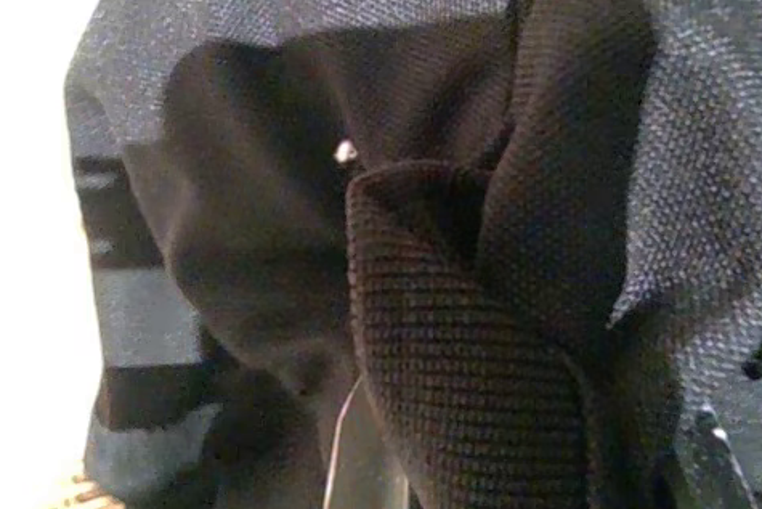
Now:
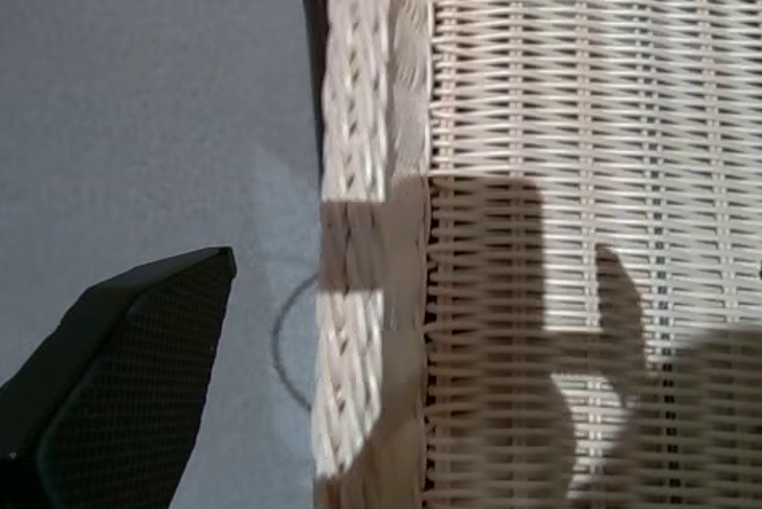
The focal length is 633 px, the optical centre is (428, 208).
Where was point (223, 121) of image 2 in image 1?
out of view
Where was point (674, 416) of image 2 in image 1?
out of view
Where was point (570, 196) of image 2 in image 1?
out of view
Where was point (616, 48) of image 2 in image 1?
out of view
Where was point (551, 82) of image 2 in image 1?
out of view
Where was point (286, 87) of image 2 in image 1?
out of view
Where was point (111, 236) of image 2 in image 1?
out of view
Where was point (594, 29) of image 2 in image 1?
out of view
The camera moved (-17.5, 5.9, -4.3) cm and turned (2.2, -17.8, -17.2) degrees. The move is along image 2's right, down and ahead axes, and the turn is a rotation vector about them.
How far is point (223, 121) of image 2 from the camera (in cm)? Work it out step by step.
Match in image 1: out of view, so can't triangulate
Depth by eye ~ 60.0 cm
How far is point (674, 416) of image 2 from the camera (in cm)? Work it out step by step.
Match in image 1: out of view, so can't triangulate
Depth by eye ~ 21.6 cm
